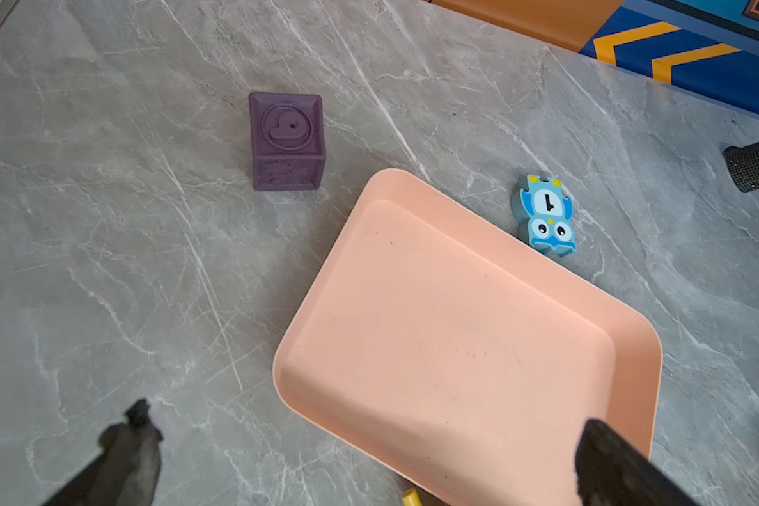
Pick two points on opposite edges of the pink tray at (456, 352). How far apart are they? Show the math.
Actual span ≈ 19.1 cm
Opposite edges: (423, 488), (559, 265)
Apparent span = √((559 - 423)² + (488 - 265)²) = 261 px
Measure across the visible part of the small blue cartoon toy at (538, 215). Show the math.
Actual span ≈ 5.3 cm
Opposite edges: (516, 218), (571, 213)
Apparent span = √((571 - 516)² + (218 - 213)²) = 55 px
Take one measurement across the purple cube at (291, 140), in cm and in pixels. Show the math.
Actual span ≈ 5.3 cm
Opposite edges: (251, 143), (324, 139)
Apparent span = √((324 - 251)² + (143 - 139)²) = 73 px
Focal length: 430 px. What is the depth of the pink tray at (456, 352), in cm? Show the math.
Depth = focal length × actual span / apparent span = 430 × 19.1 / 261 = 31.5 cm
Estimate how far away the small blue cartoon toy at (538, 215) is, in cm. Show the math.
Depth = focal length × actual span / apparent span = 430 × 5.3 / 55 = 41.4 cm
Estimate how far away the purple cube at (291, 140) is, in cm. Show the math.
Depth = focal length × actual span / apparent span = 430 × 5.3 / 73 = 31.2 cm
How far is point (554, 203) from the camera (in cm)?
39.9
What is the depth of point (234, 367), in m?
0.302
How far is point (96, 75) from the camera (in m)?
0.361
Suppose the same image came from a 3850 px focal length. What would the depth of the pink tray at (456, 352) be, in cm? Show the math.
Depth = focal length × actual span / apparent span = 3850 × 19.1 / 261 = 281.7 cm
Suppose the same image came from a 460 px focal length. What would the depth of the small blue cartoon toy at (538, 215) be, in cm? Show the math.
Depth = focal length × actual span / apparent span = 460 × 5.3 / 55 = 44.3 cm
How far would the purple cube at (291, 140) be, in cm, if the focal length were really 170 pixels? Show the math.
Depth = focal length × actual span / apparent span = 170 × 5.3 / 73 = 12.3 cm
